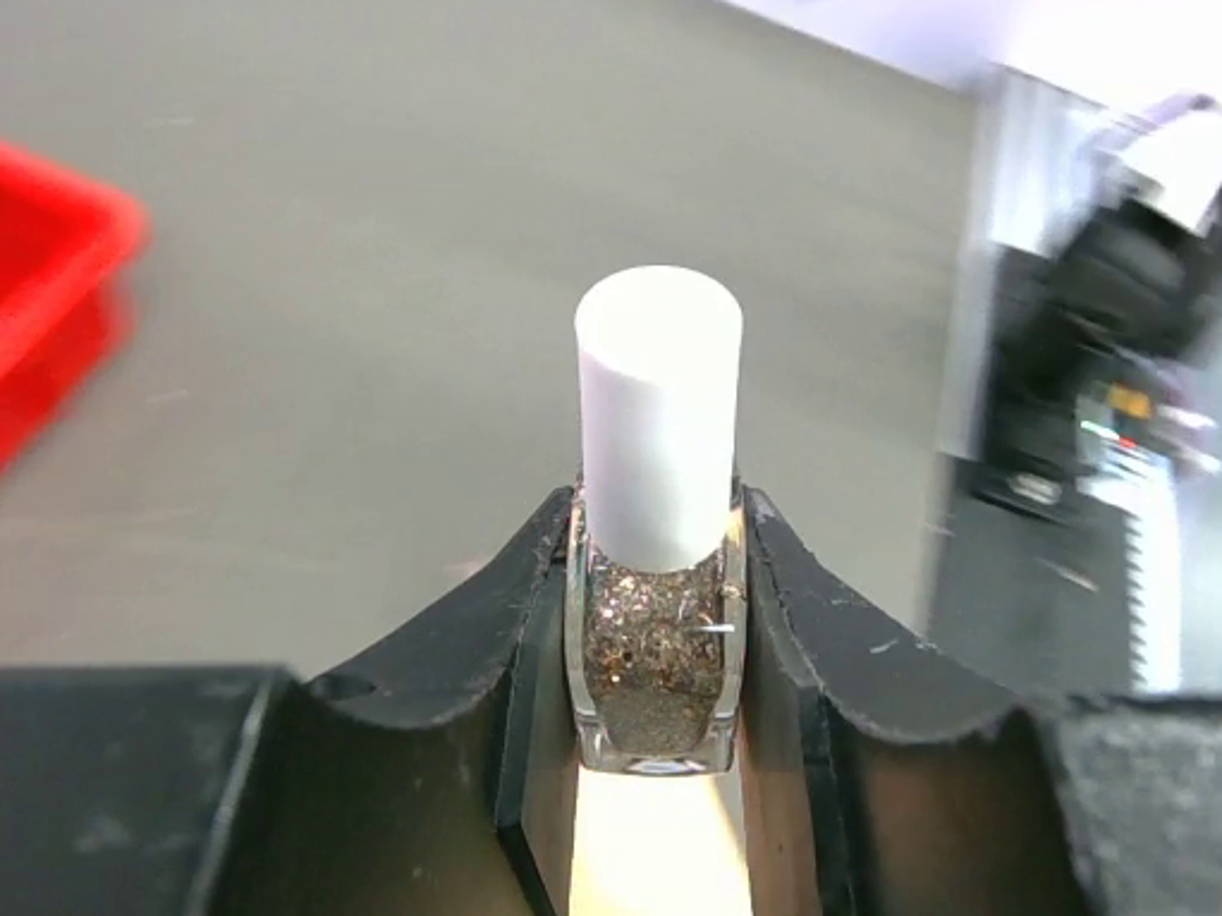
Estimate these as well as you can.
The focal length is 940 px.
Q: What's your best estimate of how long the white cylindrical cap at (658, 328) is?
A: 3.2 centimeters
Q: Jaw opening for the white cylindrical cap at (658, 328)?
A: 1.4 centimeters
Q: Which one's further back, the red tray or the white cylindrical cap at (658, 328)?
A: The red tray
